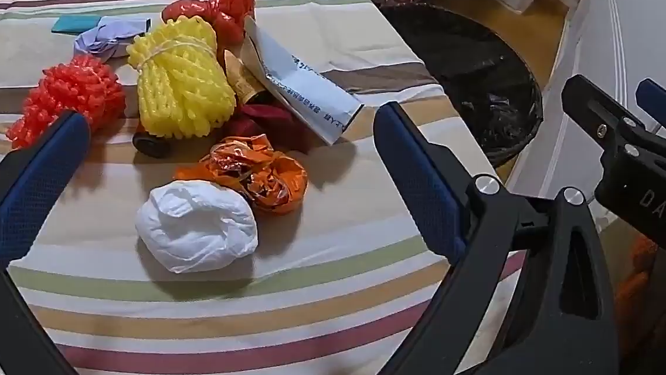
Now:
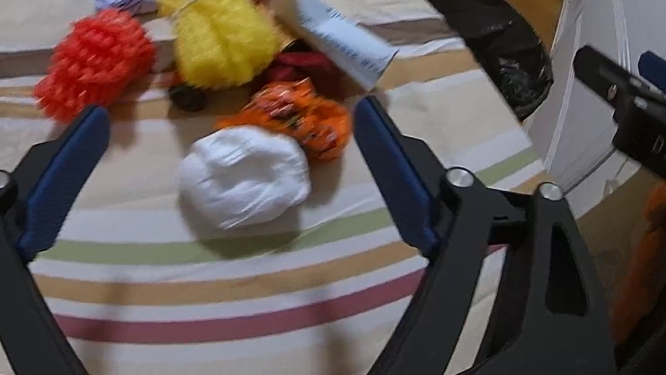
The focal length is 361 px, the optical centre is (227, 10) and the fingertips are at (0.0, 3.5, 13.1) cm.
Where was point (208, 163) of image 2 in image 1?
[159, 213]
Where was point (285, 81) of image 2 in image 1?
[242, 136]
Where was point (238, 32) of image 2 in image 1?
[195, 89]
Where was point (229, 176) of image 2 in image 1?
[178, 226]
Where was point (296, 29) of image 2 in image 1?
[261, 81]
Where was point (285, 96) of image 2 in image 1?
[238, 153]
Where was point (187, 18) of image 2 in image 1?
[149, 71]
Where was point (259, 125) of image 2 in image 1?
[210, 179]
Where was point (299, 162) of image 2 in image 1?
[247, 218]
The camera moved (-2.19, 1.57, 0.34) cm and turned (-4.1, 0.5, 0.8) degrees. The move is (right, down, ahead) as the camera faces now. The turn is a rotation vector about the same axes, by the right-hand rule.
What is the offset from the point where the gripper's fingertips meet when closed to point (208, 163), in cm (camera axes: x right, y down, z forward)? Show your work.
Same point in image 1: (159, 213)
Lens distortion: too large to triangulate
Estimated depth ≈ 14.1 cm
Right of the camera ≈ -0.8 cm
Down from the camera ≈ 6.4 cm
From the fingertips = (right, down, depth) - fingertips = (-0.8, 6.4, 14.1) - (0.0, 3.5, 13.1) = (-0.8, 2.9, 1.0) cm
Between the fingers? no
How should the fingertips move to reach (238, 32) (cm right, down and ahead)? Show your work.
Same point in image 1: (195, 89)
Lens distortion: small
With the camera's turn undone = (195, 89) rotated by (4.1, -0.5, -0.8) degrees = (193, 63)
Parallax in x = 193 - 238 = -45 px
Pixels from centre = 193 - 227 = -34 px
Depth = (focal length × move right - pixels from centre × move ahead) / parallax = (361 × (-2.19) - (-34) × 0.34) / (-45) = (-790.59 - (-11.56)) / (-45) = -779.03 / (-45) = 17.3 cm
Right of the camera = (x - centre x) × depth / focal length = (238 - 227) × 17.3 / 361 = 0.5 cm
Down from the camera = (y - centre y) × depth / focal length = (32 - 10) × 17.3 / 361 = 1.1 cm
From the fingertips = (right, down, depth) - fingertips = (0.5, 1.1, 17.3) - (0.0, 3.5, 13.1) = (0.5, -2.4, 4.2) cm
Between the fingers? no
